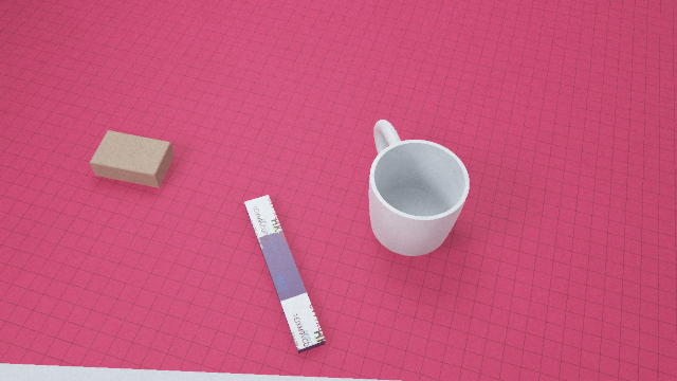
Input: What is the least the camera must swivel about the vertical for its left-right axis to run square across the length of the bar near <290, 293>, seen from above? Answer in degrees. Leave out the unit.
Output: 23
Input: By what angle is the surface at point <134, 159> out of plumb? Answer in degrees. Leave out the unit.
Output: 90
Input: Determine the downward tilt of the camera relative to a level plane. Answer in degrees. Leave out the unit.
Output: 55
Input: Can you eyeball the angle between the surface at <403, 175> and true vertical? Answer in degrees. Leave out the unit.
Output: 6
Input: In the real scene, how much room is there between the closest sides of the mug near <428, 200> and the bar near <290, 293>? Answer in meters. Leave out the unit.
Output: 0.07
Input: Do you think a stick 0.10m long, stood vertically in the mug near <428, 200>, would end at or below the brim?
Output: No.
